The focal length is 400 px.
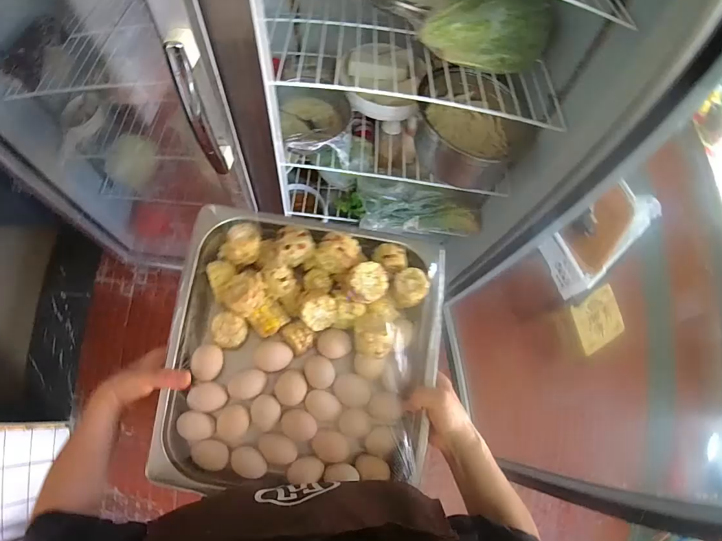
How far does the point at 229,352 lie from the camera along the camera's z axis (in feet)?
1.57

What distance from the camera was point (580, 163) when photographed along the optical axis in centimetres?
59.5

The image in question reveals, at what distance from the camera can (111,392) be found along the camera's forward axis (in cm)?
38.0

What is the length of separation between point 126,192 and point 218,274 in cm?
79.4

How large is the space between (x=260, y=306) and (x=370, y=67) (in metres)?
1.02

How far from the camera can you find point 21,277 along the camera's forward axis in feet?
4.33

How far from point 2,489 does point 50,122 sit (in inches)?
43.90

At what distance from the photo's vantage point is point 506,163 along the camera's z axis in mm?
829

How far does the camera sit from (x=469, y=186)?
0.86 meters

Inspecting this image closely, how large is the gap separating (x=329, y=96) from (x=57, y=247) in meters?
1.37

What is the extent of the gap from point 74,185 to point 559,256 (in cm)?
137.3

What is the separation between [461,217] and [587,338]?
2.537ft

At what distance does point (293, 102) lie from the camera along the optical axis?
0.80 metres

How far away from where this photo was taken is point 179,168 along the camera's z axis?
1039 millimetres

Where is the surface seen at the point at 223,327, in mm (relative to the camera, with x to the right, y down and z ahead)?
(-162, 69, 453)

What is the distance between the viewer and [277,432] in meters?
0.45

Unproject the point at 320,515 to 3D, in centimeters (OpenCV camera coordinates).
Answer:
(-2.1, 18.8, 26.5)

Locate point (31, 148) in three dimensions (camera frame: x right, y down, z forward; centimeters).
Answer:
(-73.4, -29.2, 64.8)
